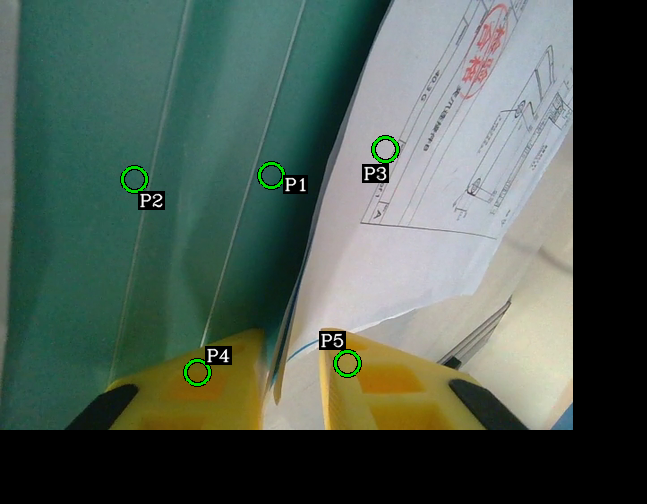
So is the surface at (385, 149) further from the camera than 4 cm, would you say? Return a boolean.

true

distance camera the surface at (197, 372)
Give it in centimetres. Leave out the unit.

7.1

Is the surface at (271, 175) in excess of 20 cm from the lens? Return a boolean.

false

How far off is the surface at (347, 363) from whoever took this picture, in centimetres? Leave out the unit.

7.1

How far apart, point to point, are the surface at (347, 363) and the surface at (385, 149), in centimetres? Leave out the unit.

5.6

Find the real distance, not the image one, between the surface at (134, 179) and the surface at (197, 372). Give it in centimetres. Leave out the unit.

4.1

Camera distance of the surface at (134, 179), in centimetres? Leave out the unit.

5.6

